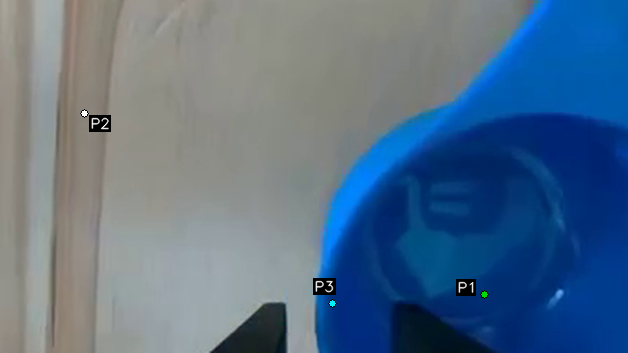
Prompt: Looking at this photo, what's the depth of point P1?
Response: I'd say 148 mm.

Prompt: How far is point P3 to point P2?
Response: That's roughly 78 mm.

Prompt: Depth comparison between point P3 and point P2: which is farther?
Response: Point P2, it's more distant.

